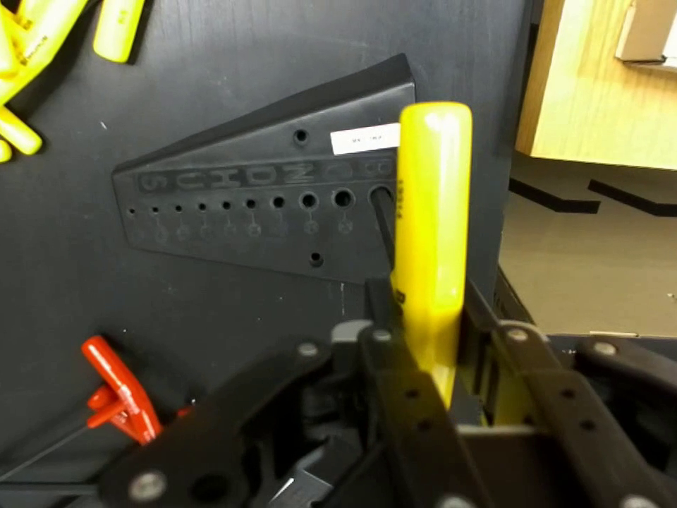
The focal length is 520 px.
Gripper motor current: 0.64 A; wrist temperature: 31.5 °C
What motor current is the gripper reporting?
0.64 A
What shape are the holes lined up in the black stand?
The holes are round.
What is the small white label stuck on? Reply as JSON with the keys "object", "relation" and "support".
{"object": "white label", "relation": "on", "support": "black stand"}
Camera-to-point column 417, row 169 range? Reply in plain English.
The camera is separated from point column 417, row 169 by 141 millimetres.
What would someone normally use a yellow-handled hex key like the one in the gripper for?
It is normally used for tightening or loosening screws and bolts with hex sockets.
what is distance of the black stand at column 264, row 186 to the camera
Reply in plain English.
The z-distance from the camera to the black stand at column 264, row 186 is 314 millimetres.
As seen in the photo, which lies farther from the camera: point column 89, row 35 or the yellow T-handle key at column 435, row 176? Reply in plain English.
Between the yellow T-handle key at column 435, row 176 and point column 89, row 35, the one that lies farther from the camera is point column 89, row 35.
